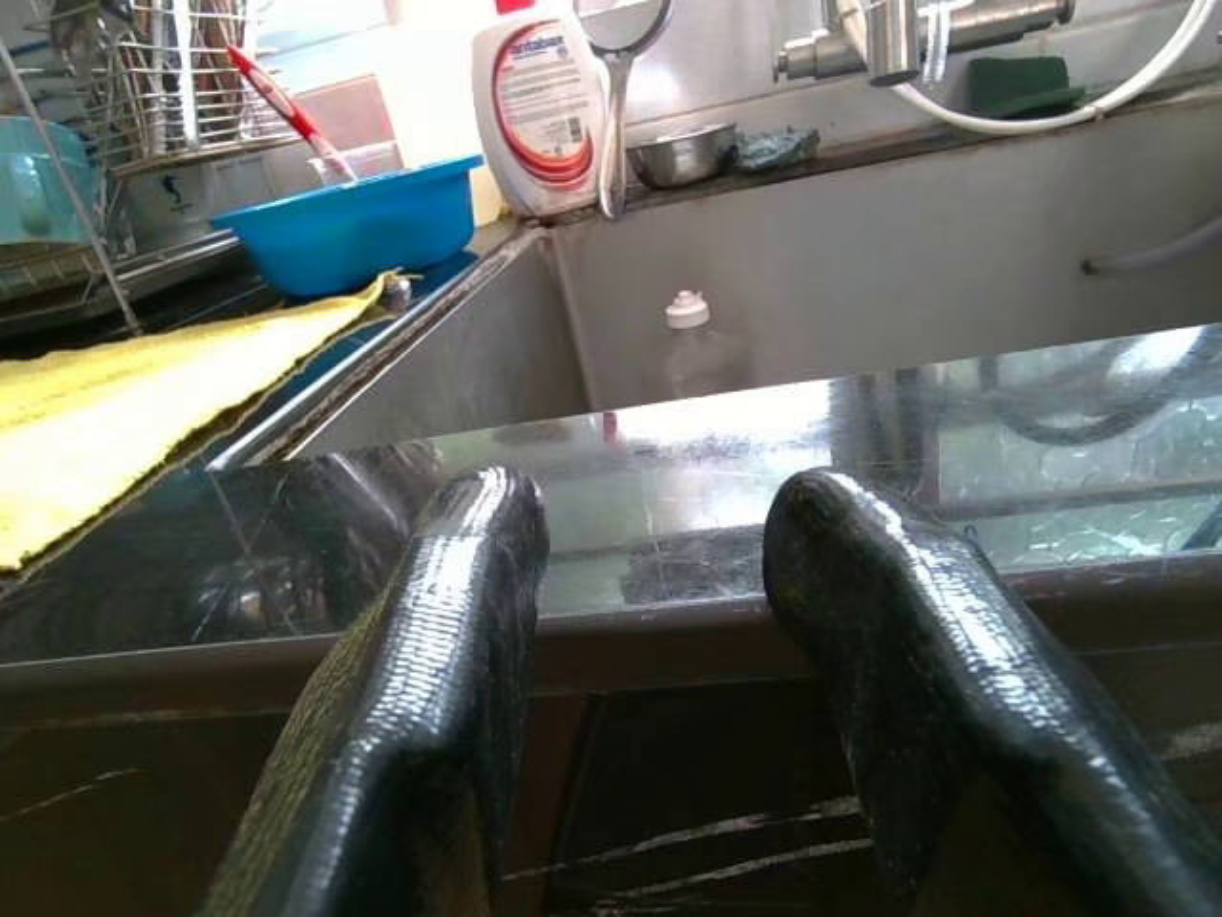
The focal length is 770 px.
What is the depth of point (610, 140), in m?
0.56
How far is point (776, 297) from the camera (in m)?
0.58
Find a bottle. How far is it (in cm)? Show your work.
Location: (537, 71)
Edges: (476, 107), (604, 107)
Apparent span = 604 - 476 = 128 px
Real span ~ 9.1 cm
Distance = focal length * real span / apparent span = 770 * 9.1 / 128 = 54.7 cm
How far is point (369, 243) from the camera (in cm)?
44.1
